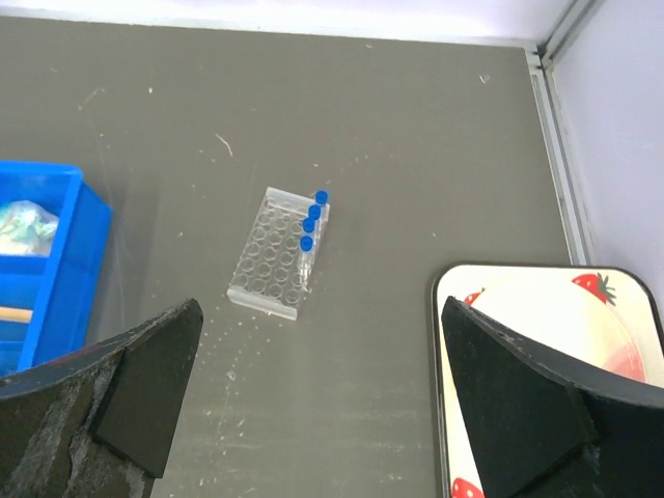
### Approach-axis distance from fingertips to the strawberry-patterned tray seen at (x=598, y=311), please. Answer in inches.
6.5 inches.

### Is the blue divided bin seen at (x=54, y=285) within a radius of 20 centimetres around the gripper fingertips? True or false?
False.

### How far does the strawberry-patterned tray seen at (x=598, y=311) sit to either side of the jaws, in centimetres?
Right by 31.3 centimetres.

